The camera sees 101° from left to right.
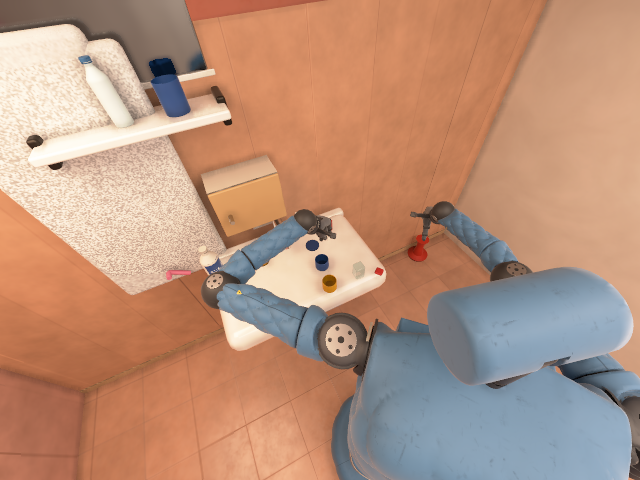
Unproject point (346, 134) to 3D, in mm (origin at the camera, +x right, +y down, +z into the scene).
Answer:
(134, -533, 1337)

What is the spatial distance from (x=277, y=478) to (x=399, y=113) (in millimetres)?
2131

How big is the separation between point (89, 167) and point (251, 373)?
5.161ft

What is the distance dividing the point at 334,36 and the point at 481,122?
1.24m

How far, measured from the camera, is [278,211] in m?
1.26

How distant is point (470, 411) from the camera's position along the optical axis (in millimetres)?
399

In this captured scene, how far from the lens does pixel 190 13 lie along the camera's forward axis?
0.79 m

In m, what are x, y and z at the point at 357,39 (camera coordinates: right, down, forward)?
(0.149, -0.798, 1.053)

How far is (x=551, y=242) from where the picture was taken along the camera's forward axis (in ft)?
5.64

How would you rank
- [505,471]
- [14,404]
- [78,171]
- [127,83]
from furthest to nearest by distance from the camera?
[14,404]
[78,171]
[127,83]
[505,471]

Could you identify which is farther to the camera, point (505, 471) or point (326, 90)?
point (326, 90)

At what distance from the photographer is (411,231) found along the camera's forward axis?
232.7 cm

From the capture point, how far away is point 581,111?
4.429 ft

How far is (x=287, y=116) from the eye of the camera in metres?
1.14

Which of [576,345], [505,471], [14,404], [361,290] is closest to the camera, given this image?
[576,345]

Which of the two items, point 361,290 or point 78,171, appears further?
point 361,290

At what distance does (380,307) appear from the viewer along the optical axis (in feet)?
7.04

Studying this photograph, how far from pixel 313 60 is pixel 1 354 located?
2053mm

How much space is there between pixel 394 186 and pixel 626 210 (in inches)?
45.46

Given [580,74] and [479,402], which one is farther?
[580,74]

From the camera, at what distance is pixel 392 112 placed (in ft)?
4.49

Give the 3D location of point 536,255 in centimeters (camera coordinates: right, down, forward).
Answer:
(150.6, 10.8, 184.1)

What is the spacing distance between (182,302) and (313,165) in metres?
1.17
